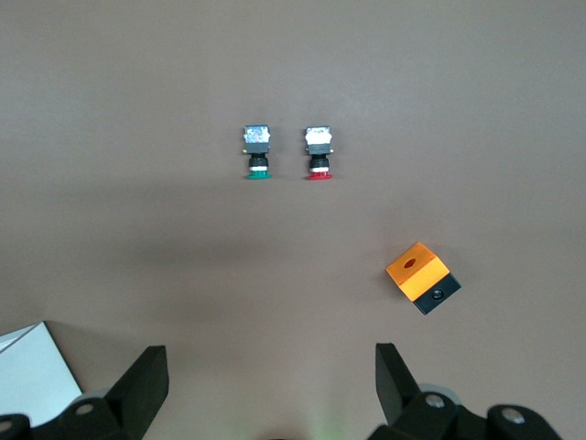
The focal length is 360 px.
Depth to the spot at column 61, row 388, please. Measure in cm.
60cm.

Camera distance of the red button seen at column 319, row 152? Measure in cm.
53cm.

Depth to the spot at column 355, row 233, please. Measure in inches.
23in.

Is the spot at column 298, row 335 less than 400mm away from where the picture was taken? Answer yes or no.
No.

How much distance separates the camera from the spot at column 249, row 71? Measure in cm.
52cm.

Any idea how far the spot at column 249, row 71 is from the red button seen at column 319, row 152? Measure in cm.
16cm.

